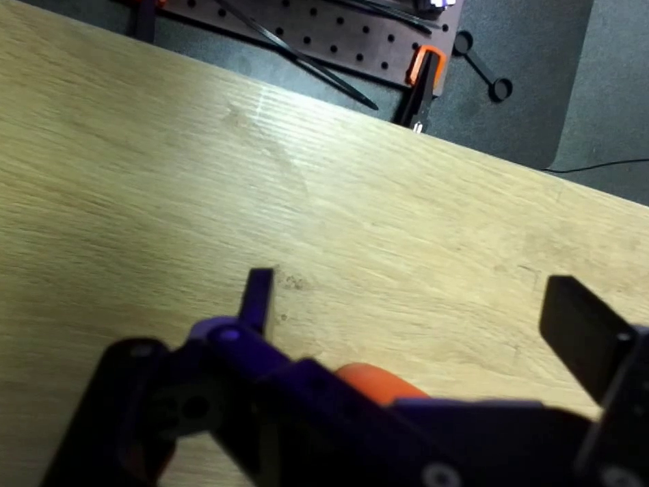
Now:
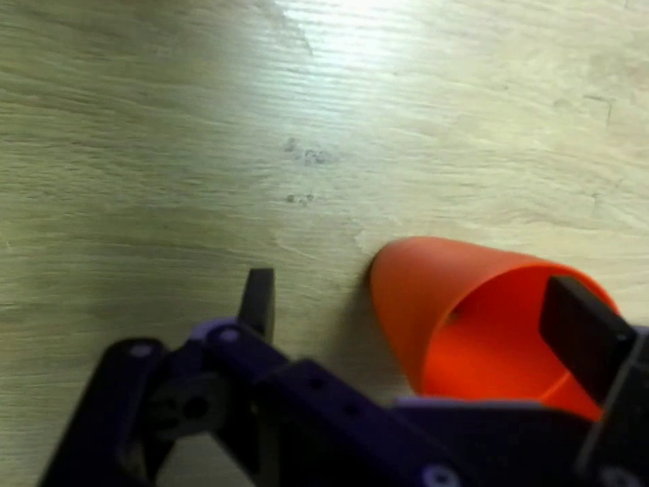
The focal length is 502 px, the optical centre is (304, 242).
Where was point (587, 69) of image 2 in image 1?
[523, 244]
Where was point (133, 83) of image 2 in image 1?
[149, 197]
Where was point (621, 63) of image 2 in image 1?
[548, 244]
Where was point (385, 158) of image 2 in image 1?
[353, 292]
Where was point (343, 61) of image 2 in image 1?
[332, 207]
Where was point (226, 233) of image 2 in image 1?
hidden
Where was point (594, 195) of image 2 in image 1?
[515, 347]
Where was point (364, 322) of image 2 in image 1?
hidden
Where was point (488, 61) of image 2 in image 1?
[447, 226]
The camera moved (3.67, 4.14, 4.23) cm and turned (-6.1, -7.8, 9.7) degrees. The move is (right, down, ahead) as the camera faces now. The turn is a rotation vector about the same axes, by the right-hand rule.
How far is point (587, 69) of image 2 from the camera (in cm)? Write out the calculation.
In image 1: (523, 244)
Lens distortion: small
With the camera's turn undone = (523, 244) rotated by (6.1, 7.8, -9.7) degrees = (605, 142)
Shift in y = 142 − 69 = 73 px
Pixels from centre = 142 − 242 = -100 px
Depth = (focal length × move down − pixels from centre × move ahead) / shift = (502 × 4.14 − (-100) × 4.23) / 73 = (2078.28 − (-423)) / 73 = 2501.28 / 73 = 34.3 cm
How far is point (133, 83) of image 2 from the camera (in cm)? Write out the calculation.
In image 1: (149, 197)
Lens distortion: small
With the camera's turn undone = (149, 197) rotated by (6.1, 7.8, -9.7) degrees = (210, 166)
Shift in y = 166 − 83 = 83 px
Pixels from centre = 166 − 242 = -76 px
Depth = (focal length × move down − pixels from centre × move ahead) / shift = (502 × 4.14 − (-76) × 4.23) / 83 = (2078.28 − (-321.48)) / 83 = 2399.76 / 83 = 28.9 cm
